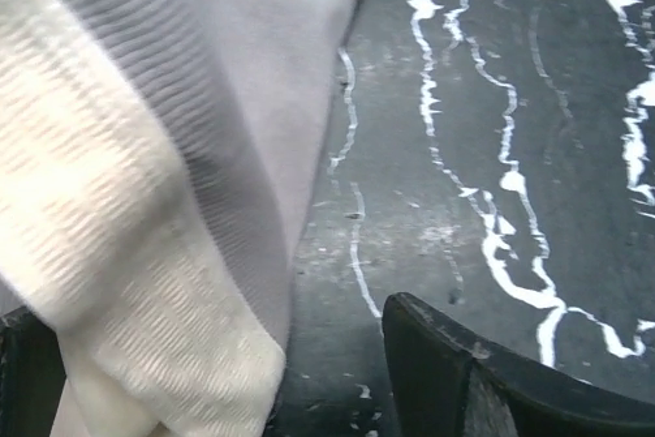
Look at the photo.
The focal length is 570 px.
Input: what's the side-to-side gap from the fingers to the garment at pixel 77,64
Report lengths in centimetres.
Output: left by 2.0 cm
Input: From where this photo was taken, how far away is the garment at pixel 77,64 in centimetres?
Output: ~8.8 cm
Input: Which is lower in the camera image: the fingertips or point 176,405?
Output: point 176,405
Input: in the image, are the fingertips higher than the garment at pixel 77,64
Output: no
